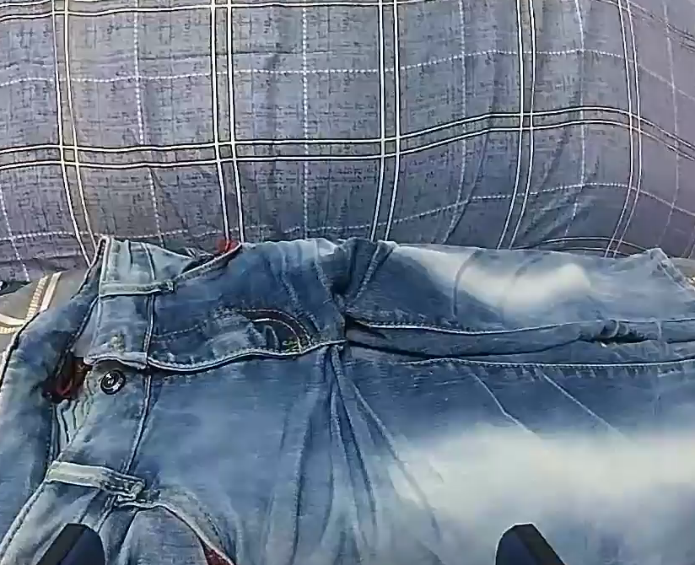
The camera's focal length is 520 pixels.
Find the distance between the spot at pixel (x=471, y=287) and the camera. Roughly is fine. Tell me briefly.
Estimated at 400 millimetres.
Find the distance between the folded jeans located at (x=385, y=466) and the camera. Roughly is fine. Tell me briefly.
Estimated at 255 millimetres.
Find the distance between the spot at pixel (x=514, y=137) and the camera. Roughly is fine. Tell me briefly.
Estimated at 518 millimetres.
